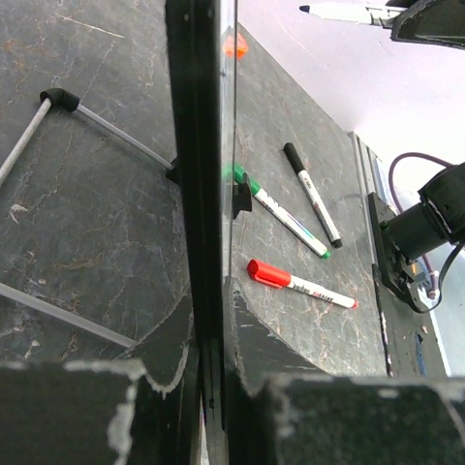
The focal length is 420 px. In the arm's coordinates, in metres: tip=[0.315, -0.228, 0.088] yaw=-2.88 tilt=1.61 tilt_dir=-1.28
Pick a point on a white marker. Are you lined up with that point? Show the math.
White marker: pixel (290, 150)
Going straight down, the gripper lands at: (105, 369)
Offset right in the picture ≈ 0.180 m
Offset up in the picture ≈ 0.325 m
Picture right, in the arm's axes = (cos(yaw), sin(yaw)) = (cos(-2.88), sin(-2.88)) = (-0.966, -0.259)
Picture up, in the arm's axes = (-sin(yaw), cos(yaw)) = (0.259, -0.966)
Move = offset right * picture right + offset up * picture up = 0.180 * (-0.966, -0.259) + 0.325 * (0.259, -0.966) = (-0.090, -0.361) m
New position = tip + move = (0.315, -0.228) + (-0.090, -0.361) = (0.225, -0.589) m
Length of the move = sqrt((-0.090)^2 + (-0.361)^2) = 0.372 m
Lined up (within 0.02 m)? 0.372 >= 0.02, so no
